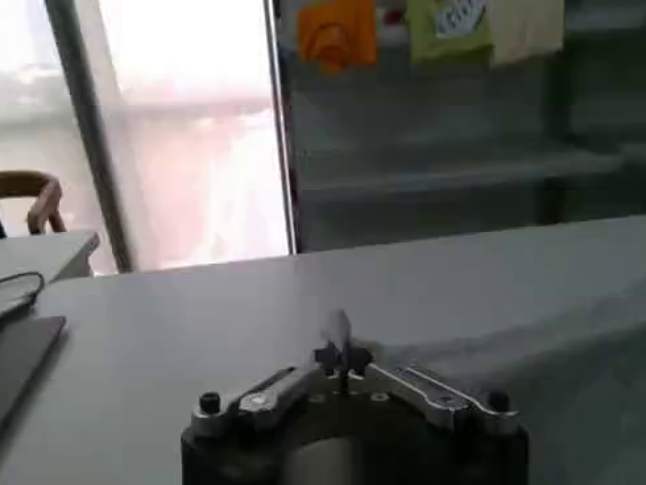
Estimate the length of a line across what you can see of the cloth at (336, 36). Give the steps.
Real size ≈ 17.5 cm
Opposite edges: (299, 38), (375, 34)
Size in pixels = sqrt((375 - 299)^2 + (38 - 34)^2) = 76 px
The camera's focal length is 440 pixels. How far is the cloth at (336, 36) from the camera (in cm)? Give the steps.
Distance from the camera = focal length * real size / size in pixels = 440 * 17.5 / 76 = 101.3 cm
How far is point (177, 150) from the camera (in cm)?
162.6
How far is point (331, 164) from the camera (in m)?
1.321
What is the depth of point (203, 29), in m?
1.471
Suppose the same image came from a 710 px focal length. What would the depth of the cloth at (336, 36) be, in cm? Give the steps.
Distance from the camera = focal length * real size / size in pixels = 710 * 17.5 / 76 = 163.5 cm
